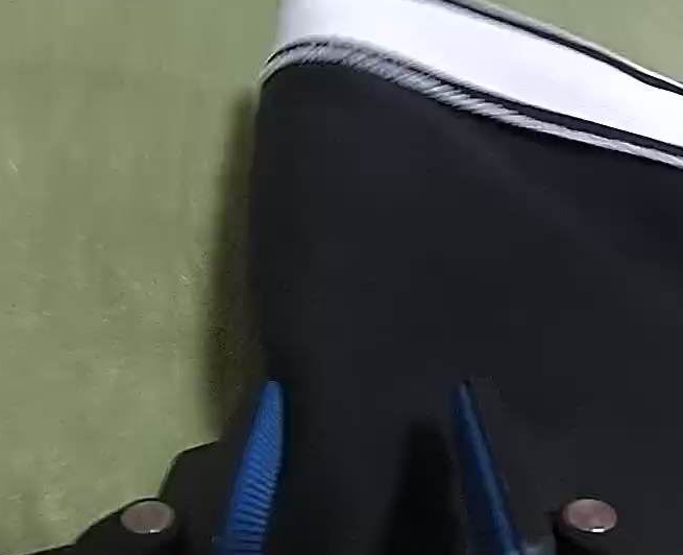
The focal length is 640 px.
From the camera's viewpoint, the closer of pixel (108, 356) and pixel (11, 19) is pixel (108, 356).
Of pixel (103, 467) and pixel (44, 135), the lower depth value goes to pixel (103, 467).
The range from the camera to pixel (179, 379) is 190 mm.
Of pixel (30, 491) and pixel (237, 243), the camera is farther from pixel (237, 243).
